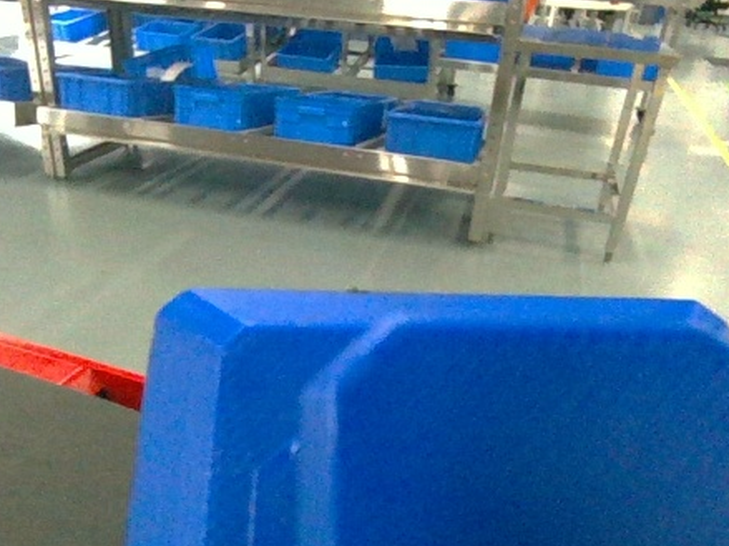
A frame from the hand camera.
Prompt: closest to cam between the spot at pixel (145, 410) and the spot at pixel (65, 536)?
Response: The spot at pixel (145, 410)

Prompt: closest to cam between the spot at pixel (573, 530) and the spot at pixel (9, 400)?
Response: The spot at pixel (573, 530)

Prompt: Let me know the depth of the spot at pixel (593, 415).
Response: About 65mm

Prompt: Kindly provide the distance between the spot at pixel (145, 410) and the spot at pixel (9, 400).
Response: About 408mm

